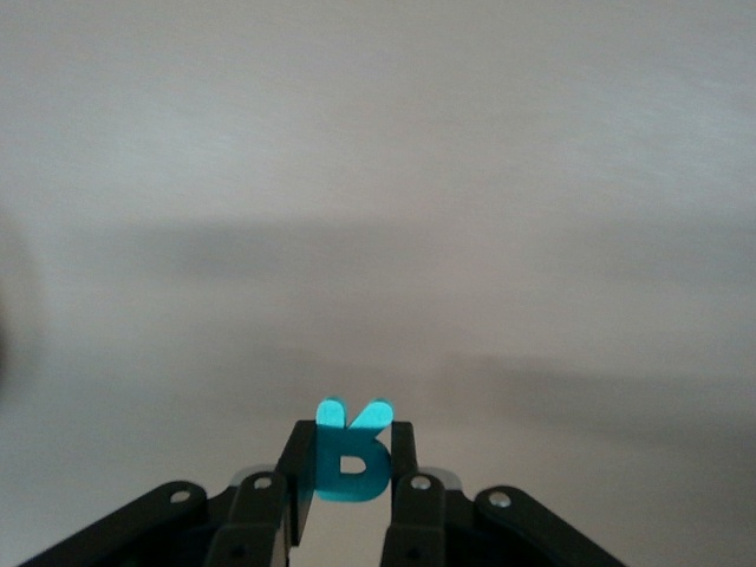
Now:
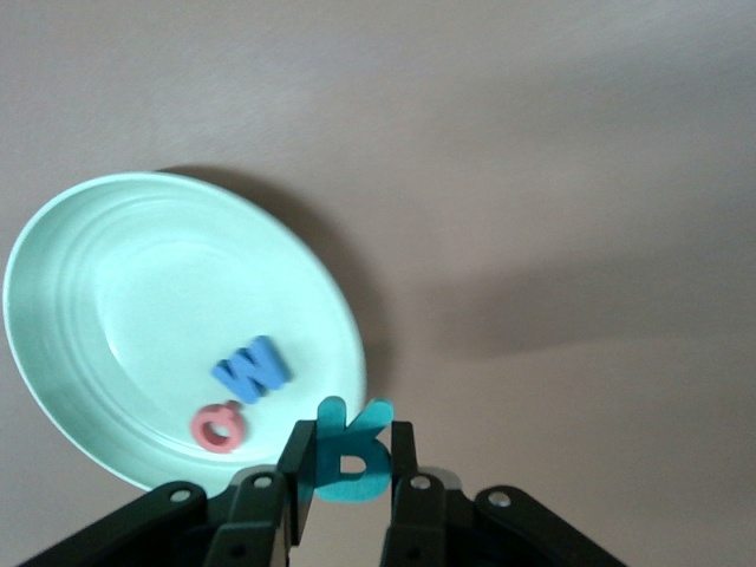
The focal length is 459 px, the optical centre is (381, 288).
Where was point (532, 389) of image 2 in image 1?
[101, 408]
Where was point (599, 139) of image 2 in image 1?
[137, 208]
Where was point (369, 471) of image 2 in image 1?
moved
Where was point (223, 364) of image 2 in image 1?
out of view
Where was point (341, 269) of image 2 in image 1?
out of view
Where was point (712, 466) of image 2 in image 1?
hidden
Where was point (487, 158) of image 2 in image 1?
[63, 205]
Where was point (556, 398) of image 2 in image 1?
[119, 421]
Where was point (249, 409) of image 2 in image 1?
out of view
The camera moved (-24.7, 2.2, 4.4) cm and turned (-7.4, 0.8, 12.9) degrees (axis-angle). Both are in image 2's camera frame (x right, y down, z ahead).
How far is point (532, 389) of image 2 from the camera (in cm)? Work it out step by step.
Match in image 1: (101, 408)
Lens distortion: small
Without the rotation = (101, 408) rotated by (7.4, -0.8, -12.9) degrees = (128, 406)
Shift in x = 128 - 532 = -404 px
Pixels from centre = 128 - 381 = -253 px
Depth = (focal length * move right - pixels from centre * move ahead) / shift = (459 * (-24.7) - (-253) * 4.4) / (-404) = (-11337.3 - (-1113.2)) / (-404) = -10224.1 / (-404) = 25.3 cm
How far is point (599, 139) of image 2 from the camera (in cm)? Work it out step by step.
Match in image 1: (137, 208)
Lens distortion: small
Without the rotation = (137, 208) rotated by (7.4, -0.8, -12.9) degrees = (104, 205)
Shift in x = 104 - 599 = -495 px
Pixels from centre = 104 - 381 = -277 px
Depth = (focal length * move right - pixels from centre * move ahead) / shift = (459 * (-24.7) - (-277) * 4.4) / (-495) = (-11337.3 - (-1218.8)) / (-495) = -10118.5 / (-495) = 20.4 cm
